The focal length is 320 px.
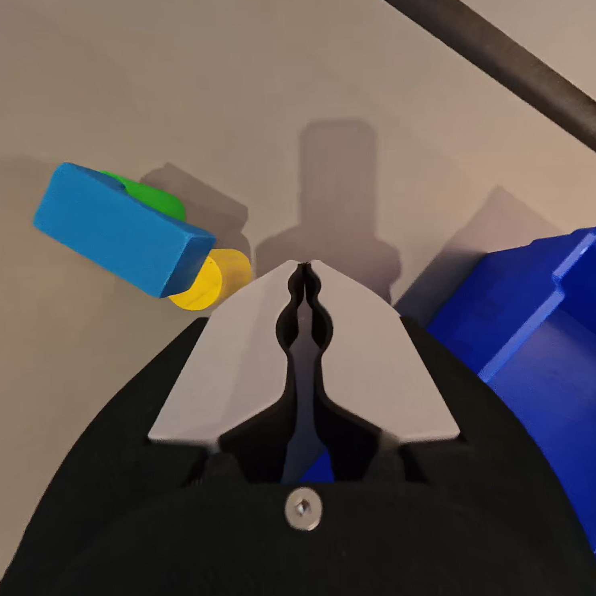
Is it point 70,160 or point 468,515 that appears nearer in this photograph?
point 468,515

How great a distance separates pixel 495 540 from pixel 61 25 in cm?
32.3

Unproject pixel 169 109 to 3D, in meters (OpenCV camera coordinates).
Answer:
(-0.084, -0.124, 0.208)

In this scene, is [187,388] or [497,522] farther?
[187,388]

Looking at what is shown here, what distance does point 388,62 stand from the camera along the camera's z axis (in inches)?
7.52

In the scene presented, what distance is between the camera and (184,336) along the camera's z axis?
0.300ft

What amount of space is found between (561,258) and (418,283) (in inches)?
3.79

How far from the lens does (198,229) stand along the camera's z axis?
145 mm

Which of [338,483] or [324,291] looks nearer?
[338,483]

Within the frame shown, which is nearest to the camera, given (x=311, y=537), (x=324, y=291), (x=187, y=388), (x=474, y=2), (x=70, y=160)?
(x=311, y=537)

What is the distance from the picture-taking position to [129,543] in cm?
4.9

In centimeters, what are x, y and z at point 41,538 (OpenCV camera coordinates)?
(-4.0, 3.7, 5.3)

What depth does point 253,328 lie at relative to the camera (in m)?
0.09

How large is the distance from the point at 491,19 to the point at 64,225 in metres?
0.26

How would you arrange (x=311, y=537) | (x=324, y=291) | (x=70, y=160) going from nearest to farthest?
(x=311, y=537) < (x=324, y=291) < (x=70, y=160)

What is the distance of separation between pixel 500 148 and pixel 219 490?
0.23m

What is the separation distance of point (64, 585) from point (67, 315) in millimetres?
236

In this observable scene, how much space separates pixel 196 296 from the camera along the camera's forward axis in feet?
0.53

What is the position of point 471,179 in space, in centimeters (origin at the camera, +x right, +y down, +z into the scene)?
(10.9, -7.5, 19.7)

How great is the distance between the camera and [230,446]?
67 mm

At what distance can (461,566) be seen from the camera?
4.5 cm

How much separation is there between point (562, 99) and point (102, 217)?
25.9cm

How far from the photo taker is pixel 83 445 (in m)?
0.07
